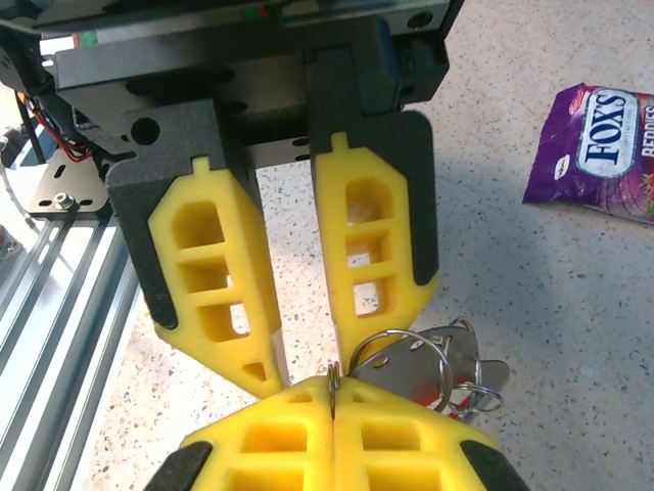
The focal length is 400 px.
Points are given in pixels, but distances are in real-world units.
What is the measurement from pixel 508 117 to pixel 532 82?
59 millimetres

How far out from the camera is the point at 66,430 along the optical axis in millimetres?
233

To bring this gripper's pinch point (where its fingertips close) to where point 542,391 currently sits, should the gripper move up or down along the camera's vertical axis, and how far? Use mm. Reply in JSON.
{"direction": "down", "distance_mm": 45}

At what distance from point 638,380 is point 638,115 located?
0.194 meters

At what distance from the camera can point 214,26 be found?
8.5 centimetres

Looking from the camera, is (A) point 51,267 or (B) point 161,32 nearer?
(B) point 161,32

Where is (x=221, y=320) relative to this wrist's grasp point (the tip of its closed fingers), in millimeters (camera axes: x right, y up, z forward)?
(-28, 17, 8)

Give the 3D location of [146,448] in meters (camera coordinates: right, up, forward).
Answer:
(-0.102, -0.111, 0.222)

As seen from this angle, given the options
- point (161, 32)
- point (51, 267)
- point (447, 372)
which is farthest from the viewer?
point (51, 267)

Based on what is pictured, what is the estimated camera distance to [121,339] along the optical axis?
26.2 centimetres

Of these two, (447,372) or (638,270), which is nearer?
(447,372)

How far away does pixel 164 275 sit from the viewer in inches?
3.57

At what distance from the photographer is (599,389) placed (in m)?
0.222

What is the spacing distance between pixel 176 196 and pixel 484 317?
21.6 centimetres

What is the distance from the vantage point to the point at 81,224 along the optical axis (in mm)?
317

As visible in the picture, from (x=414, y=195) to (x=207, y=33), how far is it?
5.7 cm

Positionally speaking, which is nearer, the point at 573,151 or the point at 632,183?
the point at 632,183

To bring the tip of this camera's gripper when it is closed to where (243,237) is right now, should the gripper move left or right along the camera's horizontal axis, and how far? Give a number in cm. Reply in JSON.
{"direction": "left", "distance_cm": 2.1}

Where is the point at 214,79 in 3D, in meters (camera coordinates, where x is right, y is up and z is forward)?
(-0.025, 0.038, 0.089)

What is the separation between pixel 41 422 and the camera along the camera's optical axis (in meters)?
0.236

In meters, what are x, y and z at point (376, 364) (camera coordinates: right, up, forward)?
(0.013, -0.030, 0.105)

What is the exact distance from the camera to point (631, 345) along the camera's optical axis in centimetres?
23.5

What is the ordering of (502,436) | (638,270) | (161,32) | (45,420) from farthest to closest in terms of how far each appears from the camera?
(638,270), (45,420), (502,436), (161,32)

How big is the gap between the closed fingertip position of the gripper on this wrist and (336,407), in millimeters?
19

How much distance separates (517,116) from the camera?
1.146ft

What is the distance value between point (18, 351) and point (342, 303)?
27.0 cm

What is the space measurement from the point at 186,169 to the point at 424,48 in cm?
6.9
